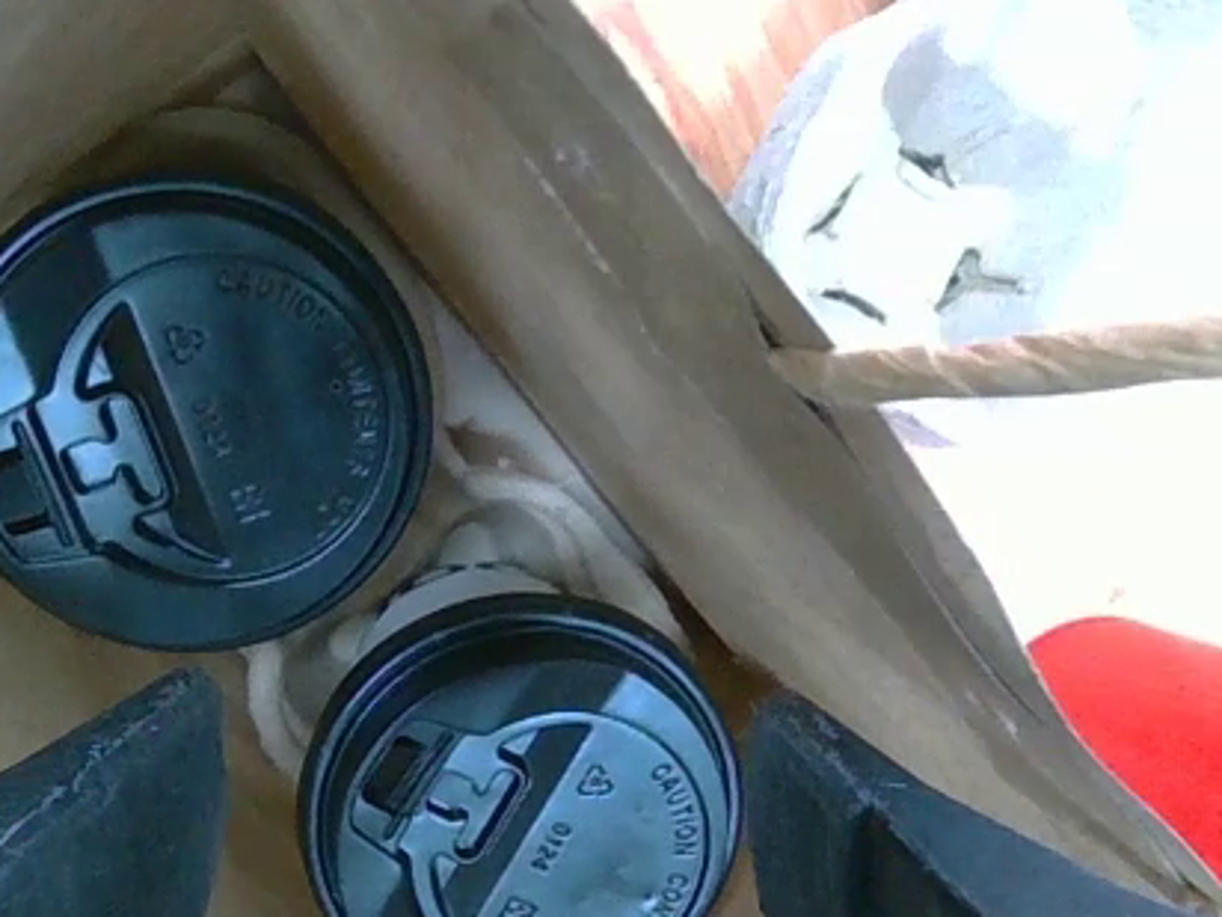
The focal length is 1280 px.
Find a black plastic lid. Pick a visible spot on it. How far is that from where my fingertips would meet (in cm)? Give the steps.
Where the fingertips would meet: at (482, 705), depth ≈ 14.9 cm
Black plastic lid: at (182, 387), depth ≈ 22.1 cm
Ahead = object depth - fingertip depth = 22.1 - 14.9 = 7.2 cm
Right of the fingertips ≈ -5.5 cm
Down from the fingertips ≈ -4.6 cm
Total distance = √(ahead² + right² + down²) = √(7.2² + (-5.5)² + (-4.6)²) = 10.2 cm
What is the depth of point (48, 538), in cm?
22.3
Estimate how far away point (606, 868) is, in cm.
24.2
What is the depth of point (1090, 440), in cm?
43.6
